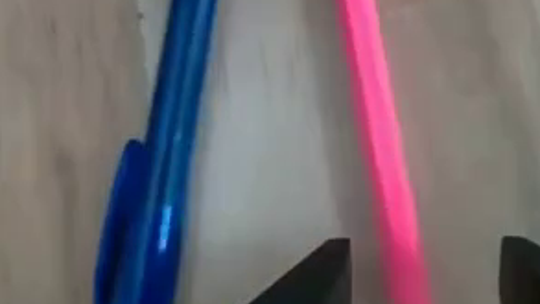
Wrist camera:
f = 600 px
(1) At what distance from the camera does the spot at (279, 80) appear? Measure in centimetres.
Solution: Around 12.4 cm
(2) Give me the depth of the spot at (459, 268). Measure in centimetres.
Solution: Around 11.3 cm
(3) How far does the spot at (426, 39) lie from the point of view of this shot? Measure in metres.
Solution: Around 0.122 m
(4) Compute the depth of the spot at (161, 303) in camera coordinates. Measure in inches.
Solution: Around 4.4 in
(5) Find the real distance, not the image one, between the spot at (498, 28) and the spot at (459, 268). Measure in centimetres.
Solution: Around 5.1 cm
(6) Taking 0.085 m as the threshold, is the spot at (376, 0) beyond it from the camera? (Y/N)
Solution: Y
